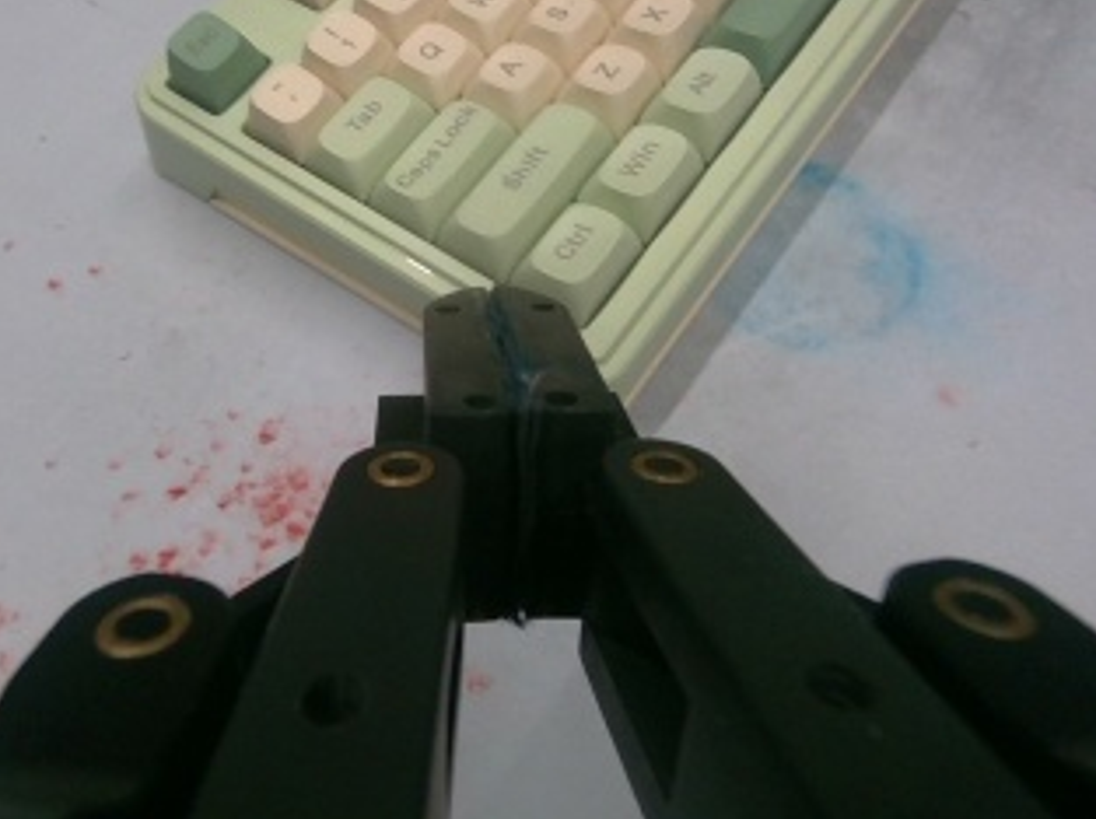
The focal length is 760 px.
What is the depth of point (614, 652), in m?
0.081
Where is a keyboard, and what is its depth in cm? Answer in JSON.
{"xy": [544, 138], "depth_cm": 15.8}
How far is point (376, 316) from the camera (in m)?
0.184
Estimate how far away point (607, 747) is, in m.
0.137
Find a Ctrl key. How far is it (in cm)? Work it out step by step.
Location: (215, 57)
Endpoints: (177, 32), (239, 94)
Apparent size = √((239 - 177)² + (94 - 32)²) = 88 px
Real size ≈ 2.0 cm
Distance = focal length × real size / apparent size = 760 × 2.0 / 88 = 17.3 cm
